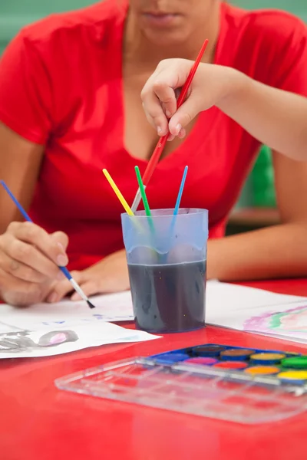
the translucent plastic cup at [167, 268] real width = 64 mm.
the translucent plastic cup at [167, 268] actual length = 101 mm.
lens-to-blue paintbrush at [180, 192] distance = 878 mm.
